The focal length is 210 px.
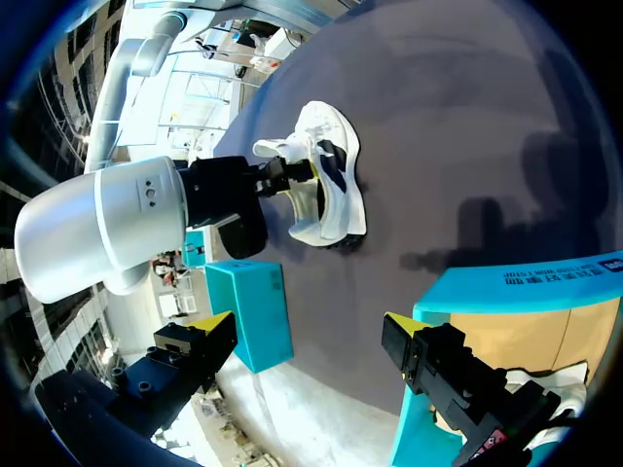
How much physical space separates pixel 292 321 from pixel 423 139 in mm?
522

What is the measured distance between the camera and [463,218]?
21.8 cm

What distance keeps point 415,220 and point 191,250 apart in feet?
5.197

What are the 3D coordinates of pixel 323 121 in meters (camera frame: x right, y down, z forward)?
(0.024, -0.205, 0.317)

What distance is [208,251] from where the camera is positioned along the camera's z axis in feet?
4.858

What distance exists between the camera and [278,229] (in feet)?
1.796

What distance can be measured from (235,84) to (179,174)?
3.643m

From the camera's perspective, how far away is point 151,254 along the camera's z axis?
0.146 meters

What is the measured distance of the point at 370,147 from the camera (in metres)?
0.319

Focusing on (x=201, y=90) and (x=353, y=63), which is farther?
(x=201, y=90)

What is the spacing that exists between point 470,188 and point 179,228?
1.096 ft

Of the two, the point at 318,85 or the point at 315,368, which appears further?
the point at 315,368

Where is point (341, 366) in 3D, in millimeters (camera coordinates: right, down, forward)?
(73, 296, 407)

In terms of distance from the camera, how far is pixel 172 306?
19.306 ft

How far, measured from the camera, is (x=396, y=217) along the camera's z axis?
0.299 meters

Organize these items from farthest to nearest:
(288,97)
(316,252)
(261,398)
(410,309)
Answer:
(261,398) > (288,97) > (316,252) > (410,309)

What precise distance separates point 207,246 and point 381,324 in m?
1.478

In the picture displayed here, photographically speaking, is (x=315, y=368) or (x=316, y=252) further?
(x=315, y=368)

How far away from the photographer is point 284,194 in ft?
1.697

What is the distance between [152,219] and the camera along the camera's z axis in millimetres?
129

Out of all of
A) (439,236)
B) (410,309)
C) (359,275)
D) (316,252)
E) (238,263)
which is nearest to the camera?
(439,236)

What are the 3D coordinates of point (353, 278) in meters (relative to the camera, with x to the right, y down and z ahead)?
(0.082, 0.075, 0.371)

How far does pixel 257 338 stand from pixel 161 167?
47.4 cm
